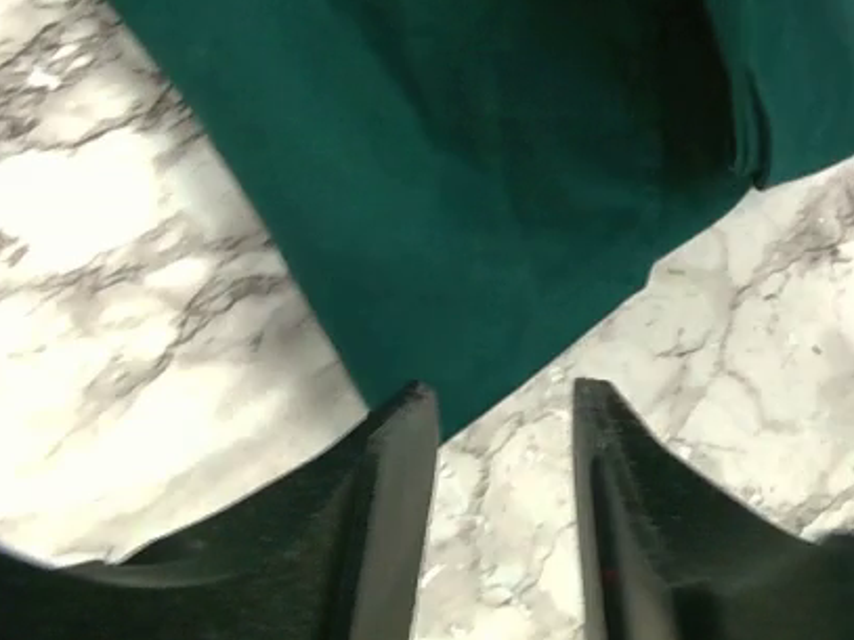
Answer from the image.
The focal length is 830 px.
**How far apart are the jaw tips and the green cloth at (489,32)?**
20.1 cm

